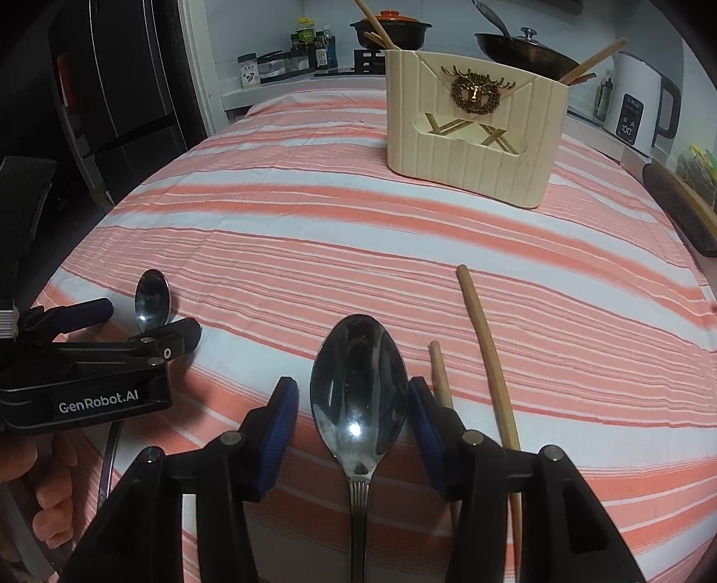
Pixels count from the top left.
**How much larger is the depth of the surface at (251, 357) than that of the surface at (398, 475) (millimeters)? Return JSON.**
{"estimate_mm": 40}

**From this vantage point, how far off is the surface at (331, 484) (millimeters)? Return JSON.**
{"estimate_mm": 94}

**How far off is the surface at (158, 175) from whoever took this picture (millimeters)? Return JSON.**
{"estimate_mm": 346}

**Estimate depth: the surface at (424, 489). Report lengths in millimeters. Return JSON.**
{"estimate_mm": 90}

